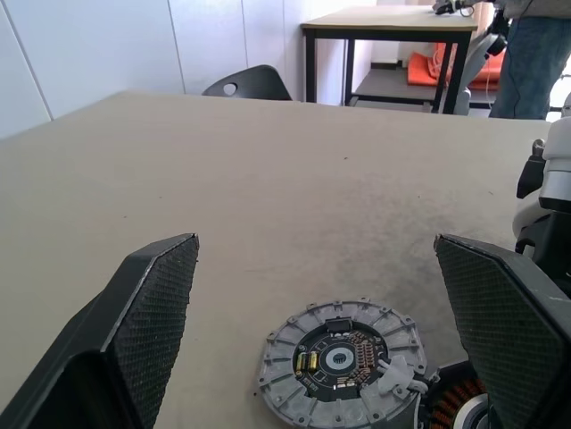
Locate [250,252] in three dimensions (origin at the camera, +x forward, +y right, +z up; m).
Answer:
(0.304, -0.032, -0.030)

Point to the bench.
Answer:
(268, 179)

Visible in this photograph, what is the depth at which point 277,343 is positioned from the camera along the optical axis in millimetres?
207

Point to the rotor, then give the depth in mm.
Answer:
(451,407), 157 mm

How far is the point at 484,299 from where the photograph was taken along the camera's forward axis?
0.078 m

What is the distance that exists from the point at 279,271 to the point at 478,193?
0.232 metres

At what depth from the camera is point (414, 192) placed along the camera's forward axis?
374mm

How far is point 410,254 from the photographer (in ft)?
0.957

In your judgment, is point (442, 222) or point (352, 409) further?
point (442, 222)

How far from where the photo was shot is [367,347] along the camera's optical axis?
0.191 meters

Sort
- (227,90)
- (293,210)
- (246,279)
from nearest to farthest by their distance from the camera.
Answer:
(246,279) → (293,210) → (227,90)

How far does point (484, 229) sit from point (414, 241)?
67 mm

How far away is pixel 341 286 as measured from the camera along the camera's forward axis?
0.265 meters

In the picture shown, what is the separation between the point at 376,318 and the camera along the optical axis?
0.674 ft

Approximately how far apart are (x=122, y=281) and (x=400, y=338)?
0.160 m

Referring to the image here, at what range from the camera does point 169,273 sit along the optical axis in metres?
0.084

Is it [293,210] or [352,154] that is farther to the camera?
[352,154]

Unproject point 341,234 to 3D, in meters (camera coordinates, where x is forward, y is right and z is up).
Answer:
(0.320, 0.049, -0.016)

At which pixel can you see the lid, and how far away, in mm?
[342,361], 187 mm

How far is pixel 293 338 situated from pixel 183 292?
129 mm
